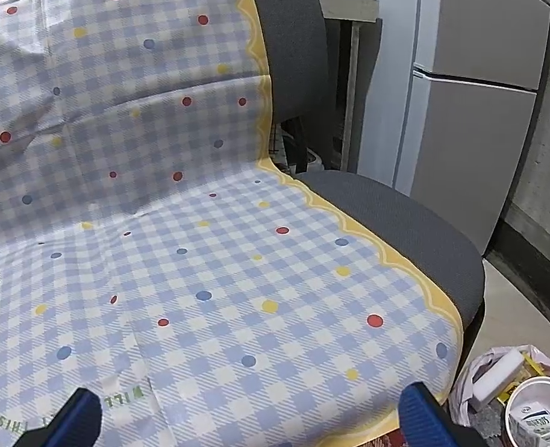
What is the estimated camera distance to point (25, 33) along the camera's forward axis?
1.156 ft

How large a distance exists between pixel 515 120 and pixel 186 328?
950 millimetres

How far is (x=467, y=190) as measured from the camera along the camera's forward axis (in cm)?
86.0

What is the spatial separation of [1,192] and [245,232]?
1.121 ft

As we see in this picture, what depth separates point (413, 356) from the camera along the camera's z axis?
29.5 cm

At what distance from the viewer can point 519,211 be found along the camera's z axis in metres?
1.042

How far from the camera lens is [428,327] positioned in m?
0.317

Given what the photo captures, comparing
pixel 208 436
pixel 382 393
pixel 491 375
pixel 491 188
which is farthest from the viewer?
pixel 491 188

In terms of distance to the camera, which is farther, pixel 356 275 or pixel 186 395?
pixel 356 275

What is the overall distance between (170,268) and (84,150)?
212 millimetres

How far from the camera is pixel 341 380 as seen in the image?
10.69 inches

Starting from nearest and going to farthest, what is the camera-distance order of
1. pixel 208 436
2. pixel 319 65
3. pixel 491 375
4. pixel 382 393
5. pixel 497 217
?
pixel 208 436
pixel 382 393
pixel 491 375
pixel 319 65
pixel 497 217

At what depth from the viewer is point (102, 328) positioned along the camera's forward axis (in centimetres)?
29.7

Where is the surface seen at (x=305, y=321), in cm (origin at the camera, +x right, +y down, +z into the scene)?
(2.8, 8.6, 31.9)

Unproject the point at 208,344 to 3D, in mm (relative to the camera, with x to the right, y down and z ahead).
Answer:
(-55, 99, 290)

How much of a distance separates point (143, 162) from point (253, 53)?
223 millimetres

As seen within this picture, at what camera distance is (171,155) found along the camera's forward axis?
51.2 cm

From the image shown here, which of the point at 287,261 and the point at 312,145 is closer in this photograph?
the point at 287,261

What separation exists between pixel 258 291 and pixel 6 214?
0.377 meters

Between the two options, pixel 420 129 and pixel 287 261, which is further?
pixel 420 129

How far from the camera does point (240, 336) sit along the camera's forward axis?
0.987ft

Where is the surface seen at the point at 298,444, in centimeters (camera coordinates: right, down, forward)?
(2.1, 16.8, 24.9)

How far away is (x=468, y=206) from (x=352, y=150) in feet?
1.146
